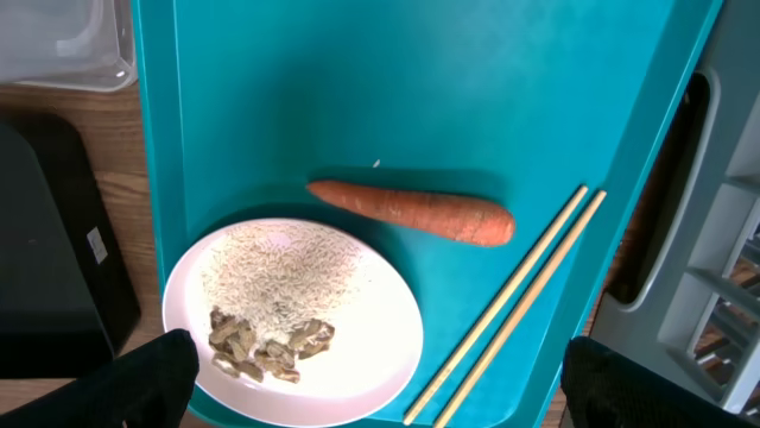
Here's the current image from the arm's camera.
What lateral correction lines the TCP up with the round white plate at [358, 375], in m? The left/right displacement of the round white plate at [358, 375] relative to the tool tip is 0.018 m left.
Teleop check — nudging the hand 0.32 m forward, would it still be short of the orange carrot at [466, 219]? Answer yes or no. no
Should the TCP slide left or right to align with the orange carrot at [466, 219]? The lateral correction needed for the orange carrot at [466, 219] is to the right.
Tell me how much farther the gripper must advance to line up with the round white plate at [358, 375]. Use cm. Looking down the gripper's axis, the fingertips are behind the round white plate at [358, 375] by 14.9 cm.
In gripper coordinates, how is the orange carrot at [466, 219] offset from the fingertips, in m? The fingertips will meet the orange carrot at [466, 219] after a gripper-frame move of 0.052 m right, 0.033 m down and 0.138 m forward.
